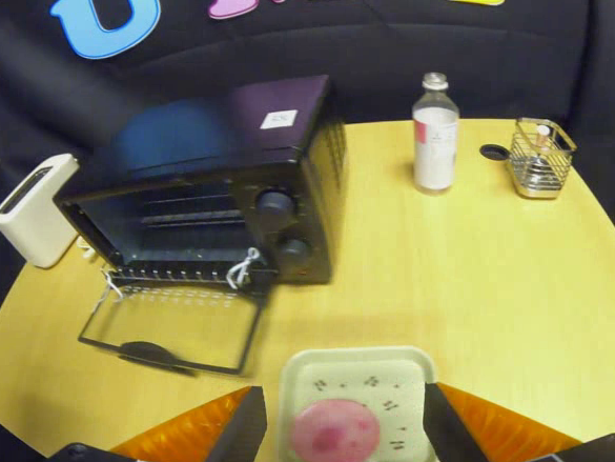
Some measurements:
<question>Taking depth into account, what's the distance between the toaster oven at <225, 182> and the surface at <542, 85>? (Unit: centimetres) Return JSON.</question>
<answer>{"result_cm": 84.6}</answer>
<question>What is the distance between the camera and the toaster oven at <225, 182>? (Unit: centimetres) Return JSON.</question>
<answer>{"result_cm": 29.7}</answer>
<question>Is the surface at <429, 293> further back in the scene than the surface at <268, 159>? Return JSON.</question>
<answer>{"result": true}</answer>
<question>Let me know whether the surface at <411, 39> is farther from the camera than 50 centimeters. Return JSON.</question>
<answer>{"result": true}</answer>
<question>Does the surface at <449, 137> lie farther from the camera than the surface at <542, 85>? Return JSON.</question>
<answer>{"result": false}</answer>
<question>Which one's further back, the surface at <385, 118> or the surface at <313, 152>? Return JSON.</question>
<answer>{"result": "surface at <385, 118>"}</answer>
